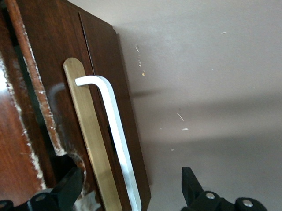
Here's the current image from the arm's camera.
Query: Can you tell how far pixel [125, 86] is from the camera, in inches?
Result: 12 inches
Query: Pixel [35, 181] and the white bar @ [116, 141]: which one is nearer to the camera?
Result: pixel [35, 181]
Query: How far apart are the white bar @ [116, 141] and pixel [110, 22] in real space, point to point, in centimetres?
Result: 23 centimetres
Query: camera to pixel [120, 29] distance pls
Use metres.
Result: 0.30 metres
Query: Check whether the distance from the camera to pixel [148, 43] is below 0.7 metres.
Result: yep
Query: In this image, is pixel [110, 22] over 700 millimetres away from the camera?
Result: nope
